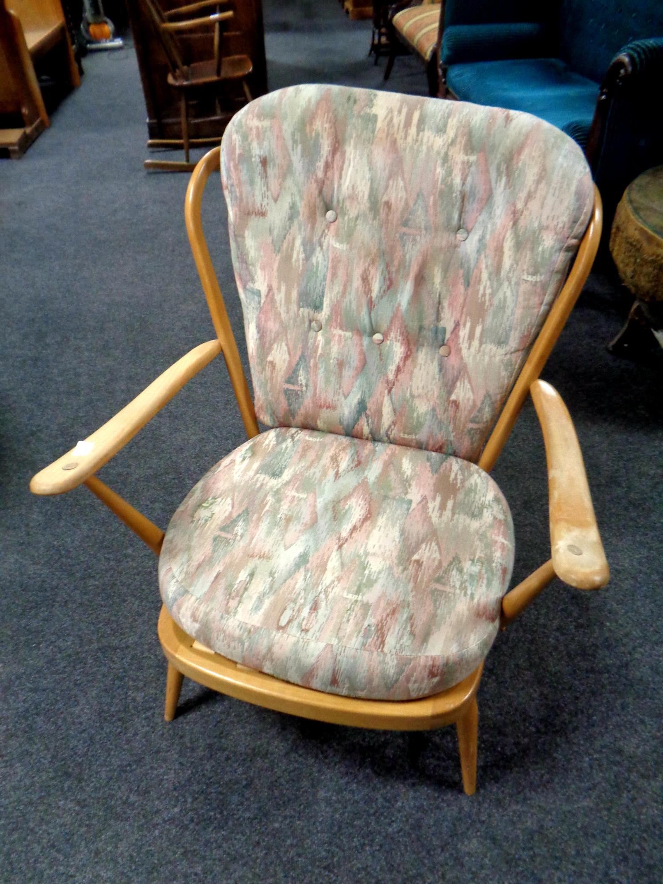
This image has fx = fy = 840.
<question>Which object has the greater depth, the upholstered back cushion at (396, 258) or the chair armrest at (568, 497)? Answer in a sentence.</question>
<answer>In this photo, of the upholstered back cushion at (396, 258) and the chair armrest at (568, 497), the more distant one is the upholstered back cushion.</answer>
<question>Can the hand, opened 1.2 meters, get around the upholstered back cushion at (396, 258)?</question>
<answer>yes</answer>
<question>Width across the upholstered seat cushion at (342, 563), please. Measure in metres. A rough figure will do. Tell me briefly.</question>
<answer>The upholstered seat cushion at (342, 563) measures 0.5 meters across.</answer>
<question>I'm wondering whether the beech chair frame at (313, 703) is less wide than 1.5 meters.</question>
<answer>yes</answer>
